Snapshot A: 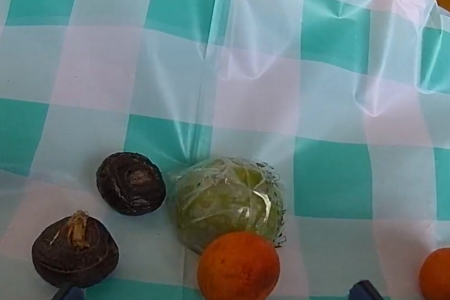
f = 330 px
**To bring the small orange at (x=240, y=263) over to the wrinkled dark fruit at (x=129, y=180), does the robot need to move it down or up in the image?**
Up.

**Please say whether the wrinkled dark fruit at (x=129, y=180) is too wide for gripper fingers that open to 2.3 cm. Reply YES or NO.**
YES.

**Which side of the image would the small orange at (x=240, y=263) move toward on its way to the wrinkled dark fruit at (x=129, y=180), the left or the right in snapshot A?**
Left.

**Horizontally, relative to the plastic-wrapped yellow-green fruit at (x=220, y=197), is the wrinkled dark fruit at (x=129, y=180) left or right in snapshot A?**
Left.

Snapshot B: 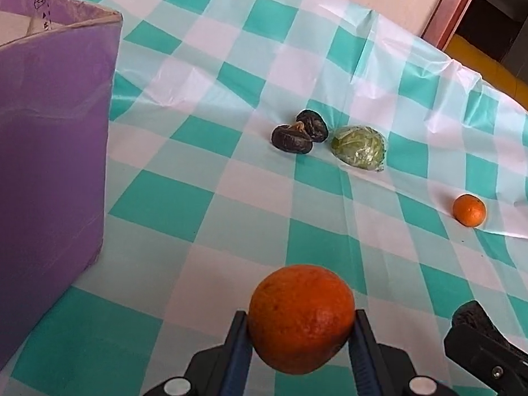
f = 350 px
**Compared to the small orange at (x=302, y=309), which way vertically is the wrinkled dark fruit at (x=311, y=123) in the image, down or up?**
Up.

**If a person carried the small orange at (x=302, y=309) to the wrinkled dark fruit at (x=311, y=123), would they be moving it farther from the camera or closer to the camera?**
Farther.

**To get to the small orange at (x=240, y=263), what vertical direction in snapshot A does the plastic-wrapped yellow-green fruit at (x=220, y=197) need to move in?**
Down.

